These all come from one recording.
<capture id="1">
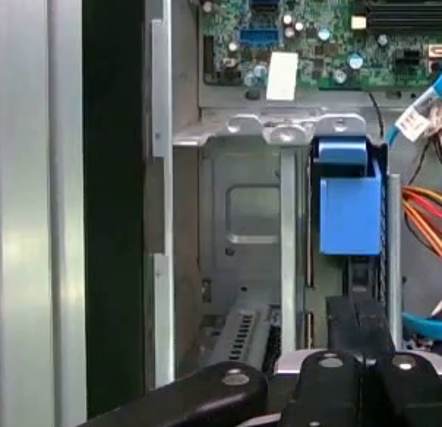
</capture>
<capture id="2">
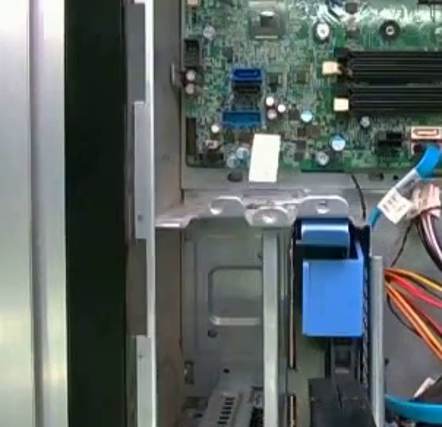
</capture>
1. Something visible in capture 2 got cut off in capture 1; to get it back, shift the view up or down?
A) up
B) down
A
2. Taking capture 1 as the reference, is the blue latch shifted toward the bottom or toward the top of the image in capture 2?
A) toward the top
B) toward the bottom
B
